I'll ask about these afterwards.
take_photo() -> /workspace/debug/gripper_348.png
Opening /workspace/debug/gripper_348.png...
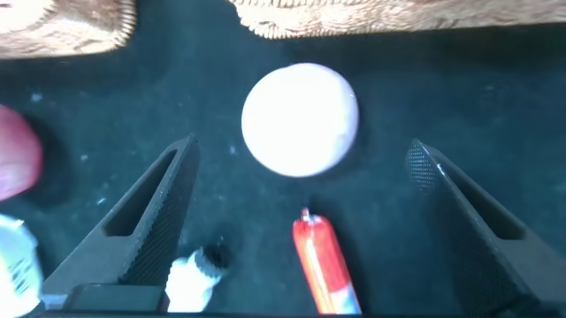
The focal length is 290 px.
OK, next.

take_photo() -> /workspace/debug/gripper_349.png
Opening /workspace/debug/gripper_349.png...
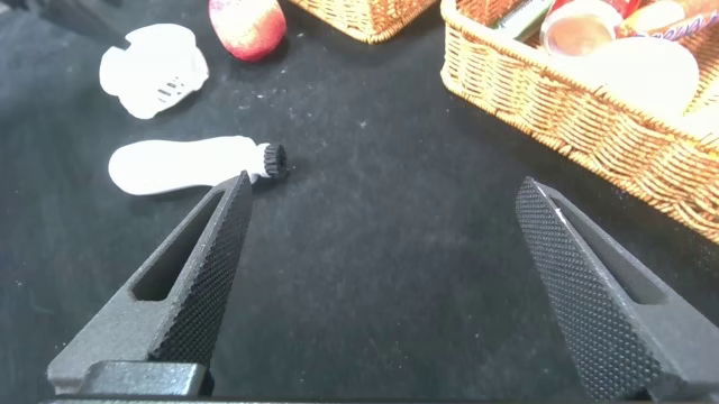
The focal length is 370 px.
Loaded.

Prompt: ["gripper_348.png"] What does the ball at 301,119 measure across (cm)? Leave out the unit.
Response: 6.6

